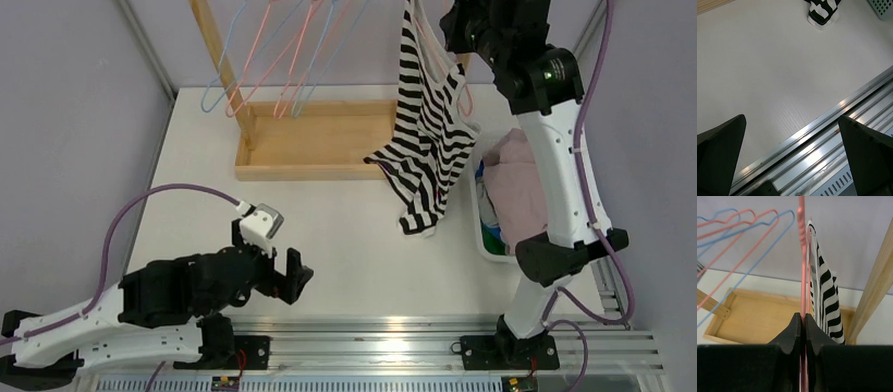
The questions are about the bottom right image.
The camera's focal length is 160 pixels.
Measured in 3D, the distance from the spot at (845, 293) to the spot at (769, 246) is 365 mm.
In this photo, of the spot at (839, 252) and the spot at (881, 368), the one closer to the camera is the spot at (881, 368).
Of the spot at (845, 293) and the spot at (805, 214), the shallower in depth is the spot at (805, 214).
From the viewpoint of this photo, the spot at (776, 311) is 690 mm away.
